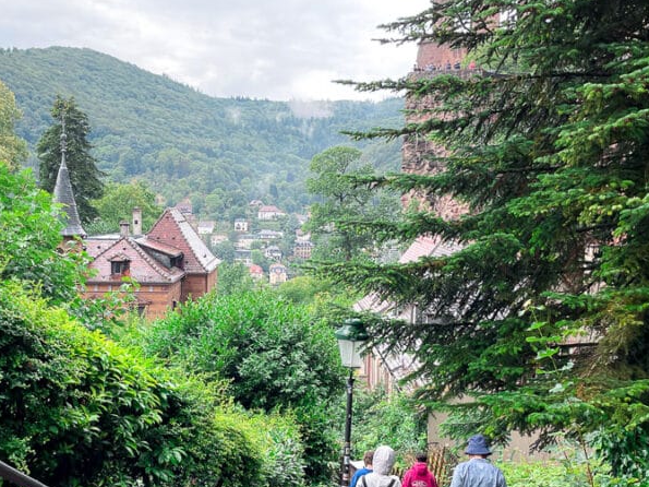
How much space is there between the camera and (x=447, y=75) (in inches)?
323

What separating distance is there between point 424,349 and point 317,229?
4163 cm

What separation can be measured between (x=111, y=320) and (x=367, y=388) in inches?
998

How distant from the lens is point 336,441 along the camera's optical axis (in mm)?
15470

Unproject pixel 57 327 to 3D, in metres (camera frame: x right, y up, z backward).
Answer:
(-1.79, -0.56, -4.86)

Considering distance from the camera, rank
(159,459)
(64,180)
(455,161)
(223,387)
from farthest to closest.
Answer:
(64,180), (223,387), (455,161), (159,459)

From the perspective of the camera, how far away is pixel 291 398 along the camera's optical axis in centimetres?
1427

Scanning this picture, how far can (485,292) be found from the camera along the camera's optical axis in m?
8.96

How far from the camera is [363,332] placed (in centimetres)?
955

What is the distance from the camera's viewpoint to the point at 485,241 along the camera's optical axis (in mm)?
7870

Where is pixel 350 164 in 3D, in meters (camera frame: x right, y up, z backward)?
(1.86, 5.81, -56.39)

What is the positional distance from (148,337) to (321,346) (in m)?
3.48

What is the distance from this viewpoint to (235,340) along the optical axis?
46.8ft

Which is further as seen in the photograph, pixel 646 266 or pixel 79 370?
pixel 646 266

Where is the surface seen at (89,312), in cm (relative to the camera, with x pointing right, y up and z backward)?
(-258, -76, -804)

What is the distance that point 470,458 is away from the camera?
8313 mm

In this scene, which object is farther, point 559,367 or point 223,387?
point 223,387

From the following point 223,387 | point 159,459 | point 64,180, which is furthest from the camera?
point 64,180

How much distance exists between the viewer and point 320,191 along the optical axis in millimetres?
50050

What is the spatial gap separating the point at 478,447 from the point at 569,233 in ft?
7.74

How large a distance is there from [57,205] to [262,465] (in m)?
3.79

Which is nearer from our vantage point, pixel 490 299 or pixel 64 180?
pixel 490 299

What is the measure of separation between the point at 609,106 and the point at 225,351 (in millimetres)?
8971
